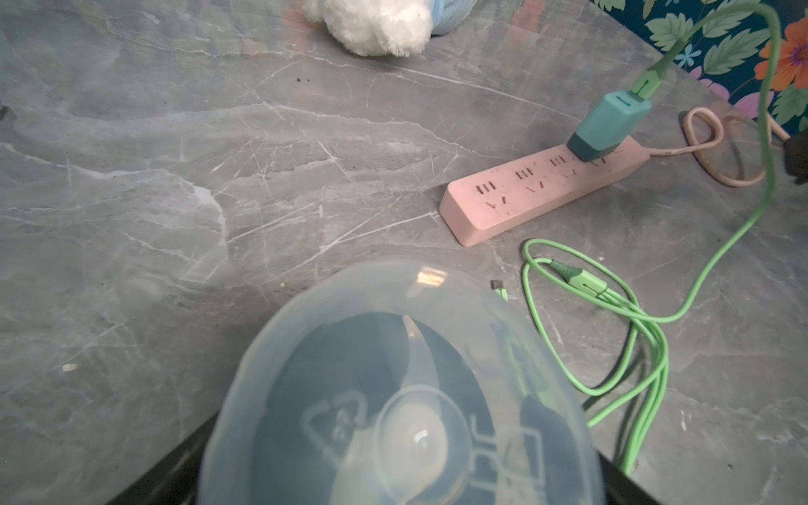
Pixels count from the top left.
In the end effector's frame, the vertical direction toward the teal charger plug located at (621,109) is up.
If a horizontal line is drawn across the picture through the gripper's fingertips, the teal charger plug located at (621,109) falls above it.
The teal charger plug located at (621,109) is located 26.9 centimeters from the end effector's fingertips.
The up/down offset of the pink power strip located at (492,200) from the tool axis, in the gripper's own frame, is 2.5 centimeters up.
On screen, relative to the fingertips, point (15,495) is lower.
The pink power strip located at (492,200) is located 16.7 centimeters from the end effector's fingertips.
